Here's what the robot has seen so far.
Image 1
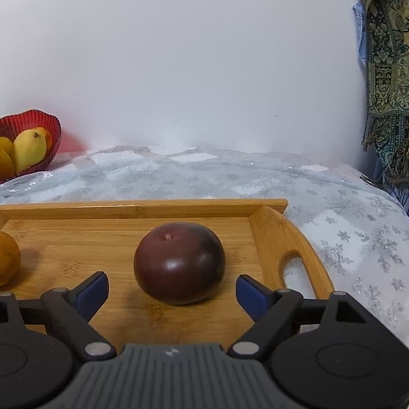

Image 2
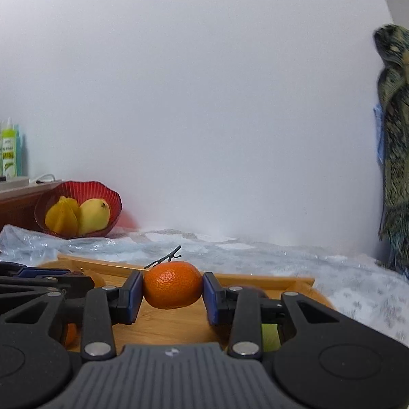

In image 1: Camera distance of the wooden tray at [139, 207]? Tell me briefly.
Approximately 26 cm.
